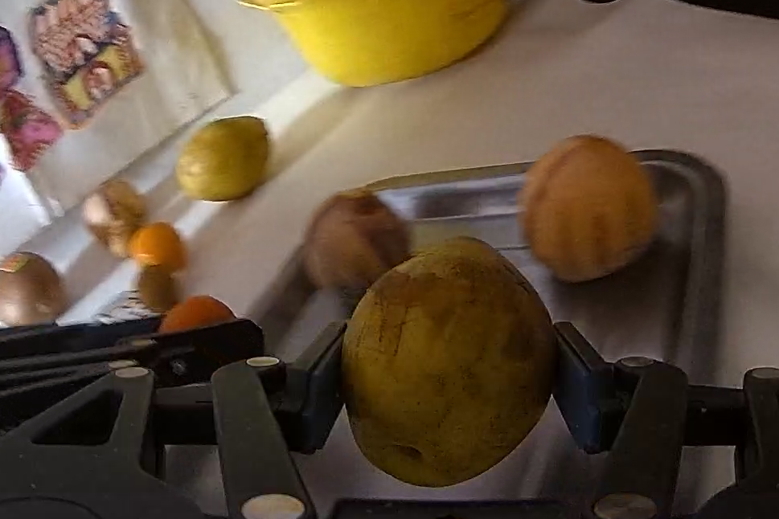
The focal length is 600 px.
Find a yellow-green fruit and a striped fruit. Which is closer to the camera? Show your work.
Yellow-green fruit: pixel (450, 343), depth ≈ 10.9 cm
Striped fruit: pixel (588, 202), depth ≈ 19.5 cm
Comparison: 10.9 < 19.5
Answer: yellow-green fruit
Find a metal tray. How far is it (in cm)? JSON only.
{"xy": [660, 307], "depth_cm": 19.5}
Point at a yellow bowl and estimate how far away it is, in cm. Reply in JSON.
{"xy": [405, 24], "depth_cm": 38.8}
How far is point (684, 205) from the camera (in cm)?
22.1
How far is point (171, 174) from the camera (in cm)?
45.5
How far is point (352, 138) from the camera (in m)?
0.40
